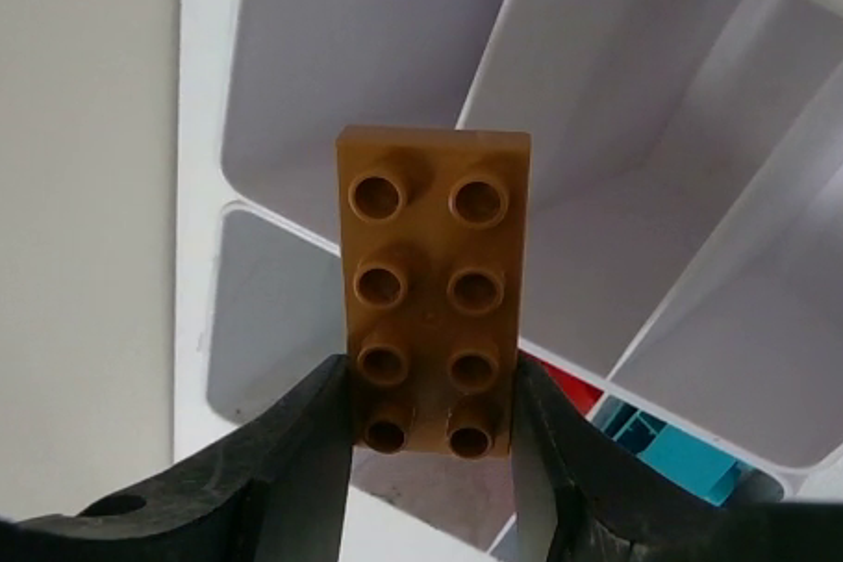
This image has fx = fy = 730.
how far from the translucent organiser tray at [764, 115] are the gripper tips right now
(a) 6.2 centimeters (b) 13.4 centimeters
b
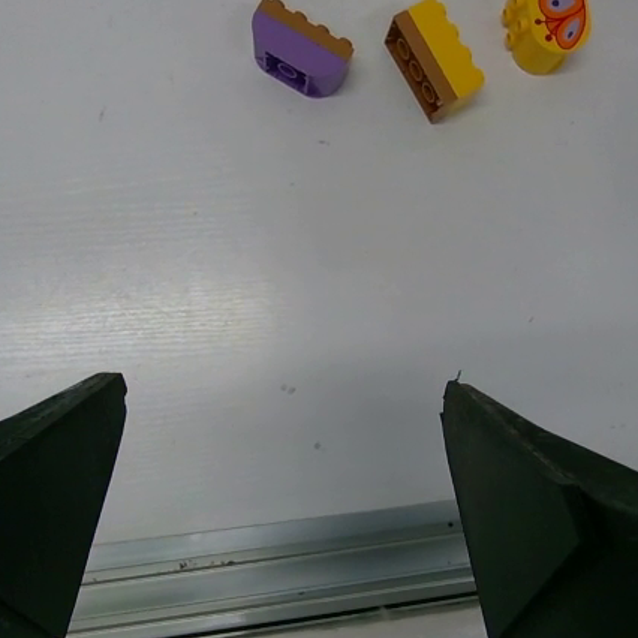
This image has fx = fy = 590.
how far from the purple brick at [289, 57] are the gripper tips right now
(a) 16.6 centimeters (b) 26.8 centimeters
b
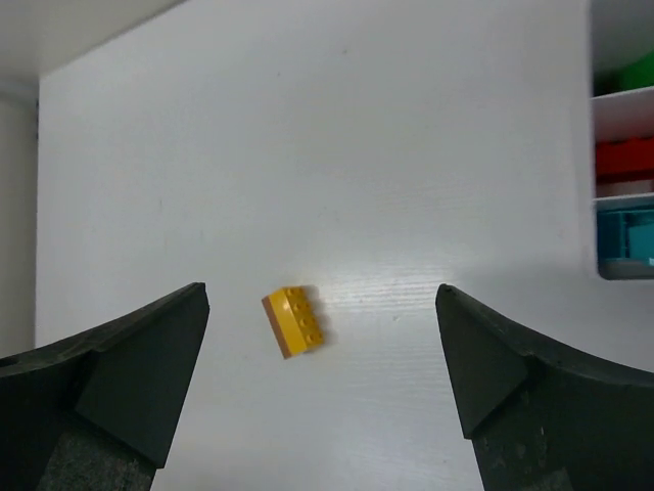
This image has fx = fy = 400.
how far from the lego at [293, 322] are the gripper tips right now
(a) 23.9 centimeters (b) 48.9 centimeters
a
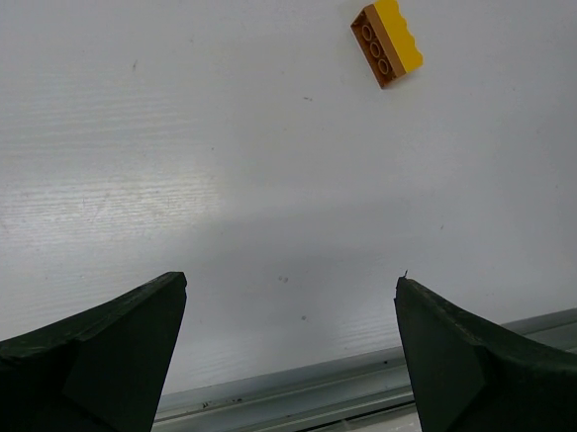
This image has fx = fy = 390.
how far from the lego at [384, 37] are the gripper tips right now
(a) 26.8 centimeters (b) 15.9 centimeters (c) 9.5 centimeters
a
